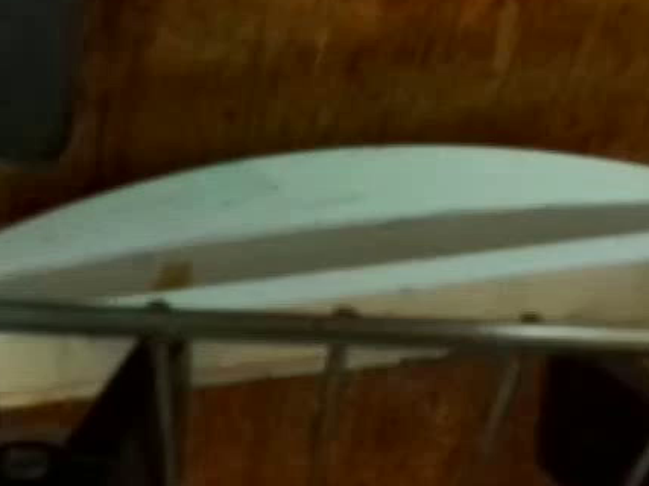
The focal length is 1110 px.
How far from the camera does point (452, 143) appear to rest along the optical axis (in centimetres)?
19.2

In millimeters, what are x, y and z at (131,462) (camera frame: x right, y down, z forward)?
(-22, 25, 124)

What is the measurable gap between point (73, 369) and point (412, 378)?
0.087m

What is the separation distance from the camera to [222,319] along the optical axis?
5.74 inches

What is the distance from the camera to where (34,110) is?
0.149 m

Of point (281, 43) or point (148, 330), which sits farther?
point (281, 43)

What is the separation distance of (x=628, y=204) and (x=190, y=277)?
2.49 inches

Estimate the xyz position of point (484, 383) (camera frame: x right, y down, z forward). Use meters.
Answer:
(0.031, 0.028, 0.229)

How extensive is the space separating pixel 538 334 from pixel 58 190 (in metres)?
0.083

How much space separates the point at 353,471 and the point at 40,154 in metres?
0.117

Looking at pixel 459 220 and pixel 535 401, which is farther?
pixel 535 401

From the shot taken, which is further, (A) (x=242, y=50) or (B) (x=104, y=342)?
(A) (x=242, y=50)

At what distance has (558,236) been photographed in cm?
16.8

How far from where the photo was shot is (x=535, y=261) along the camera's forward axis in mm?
156

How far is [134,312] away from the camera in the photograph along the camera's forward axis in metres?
0.144

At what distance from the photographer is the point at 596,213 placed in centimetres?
16.8

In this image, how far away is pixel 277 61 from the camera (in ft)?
0.586
